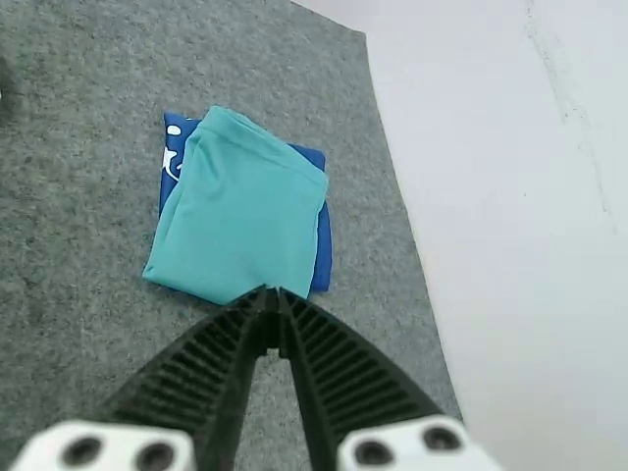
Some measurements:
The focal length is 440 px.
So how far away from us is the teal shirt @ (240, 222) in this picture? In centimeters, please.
38.1 cm
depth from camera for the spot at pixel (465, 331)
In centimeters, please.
55.7 cm
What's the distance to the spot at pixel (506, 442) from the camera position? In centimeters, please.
51.5 cm
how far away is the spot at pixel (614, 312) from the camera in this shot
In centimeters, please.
44.2 cm
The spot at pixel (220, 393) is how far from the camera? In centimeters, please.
9.0 cm
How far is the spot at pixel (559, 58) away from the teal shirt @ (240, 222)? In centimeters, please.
39.3 cm
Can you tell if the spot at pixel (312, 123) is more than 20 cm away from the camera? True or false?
true
